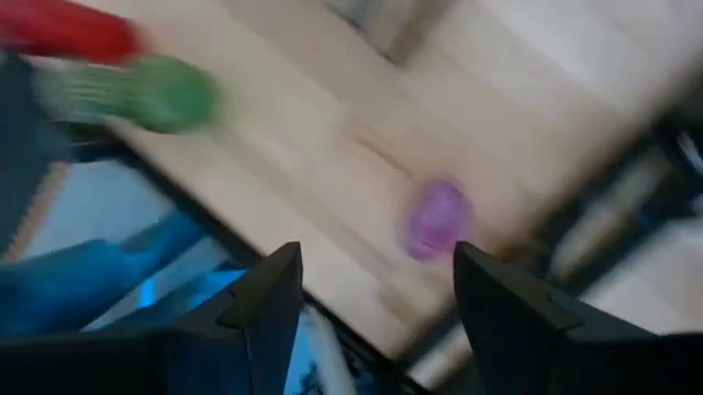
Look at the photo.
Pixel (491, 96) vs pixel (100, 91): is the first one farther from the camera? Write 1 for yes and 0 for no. 1
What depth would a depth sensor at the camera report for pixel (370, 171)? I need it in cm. 35.9
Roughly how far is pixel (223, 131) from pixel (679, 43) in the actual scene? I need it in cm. 41.4
